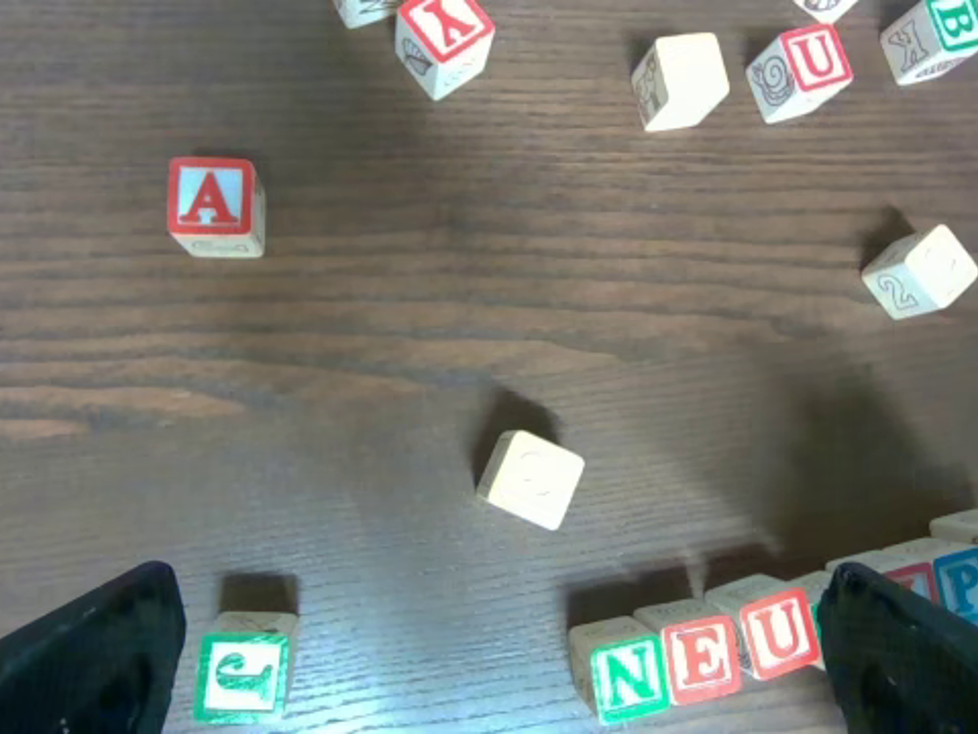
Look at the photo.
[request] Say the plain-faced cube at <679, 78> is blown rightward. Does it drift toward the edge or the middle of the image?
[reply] the edge
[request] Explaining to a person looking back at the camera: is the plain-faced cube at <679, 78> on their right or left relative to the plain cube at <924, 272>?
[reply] right
